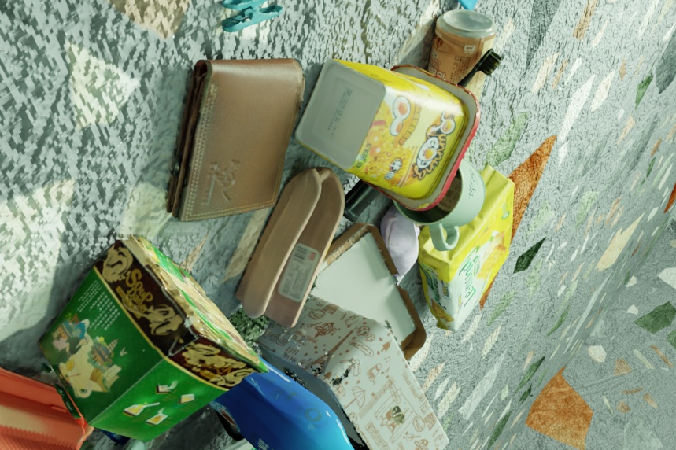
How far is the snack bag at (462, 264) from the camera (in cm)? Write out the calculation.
Edge pixels: (511, 180), (431, 313)
Real size across the line of sight ≈ 21.7 cm
Apparent size = √((511 − 431)² + (313 − 180)²) = 155 px
Focal length ≈ 720 px
Distance = focal length × real size / apparent size = 720 × 21.7 / 155 = 100.8 cm
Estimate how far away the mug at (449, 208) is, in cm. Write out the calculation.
Edge pixels: (404, 216), (478, 172)
Real size across the line of sight ≈ 9.7 cm
Apparent size = √((478 − 404)² + (216 − 172)²) = 86 px
Distance = focal length × real size / apparent size = 720 × 9.7 / 86 = 81.2 cm
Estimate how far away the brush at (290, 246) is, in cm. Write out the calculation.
Edge pixels: (322, 166), (257, 317)
Real size across the line of sight ≈ 14.6 cm
Apparent size = √((322 − 257)² + (317 − 166)²) = 164 px
Distance = focal length × real size / apparent size = 720 × 14.6 / 164 = 64.1 cm
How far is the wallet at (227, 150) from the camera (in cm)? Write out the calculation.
Edge pixels: (250, 59), (216, 218)
Real size across the line of sight ≈ 12.1 cm
Apparent size = √((250 − 216)² + (218 − 59)²) = 163 px
Distance = focal length × real size / apparent size = 720 × 12.1 / 163 = 53.4 cm
